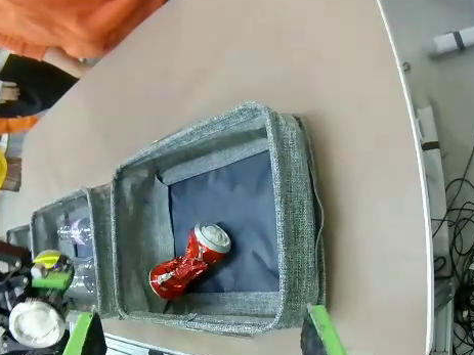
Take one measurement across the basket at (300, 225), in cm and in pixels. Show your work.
True span ≈ 22.8 cm
Opposite edges: (160, 140), (198, 330)
Span in pixels = √((198 - 160)² + (330 - 140)²) = 194 px
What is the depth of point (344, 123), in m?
0.36
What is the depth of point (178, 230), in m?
0.54
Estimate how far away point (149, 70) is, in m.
0.63
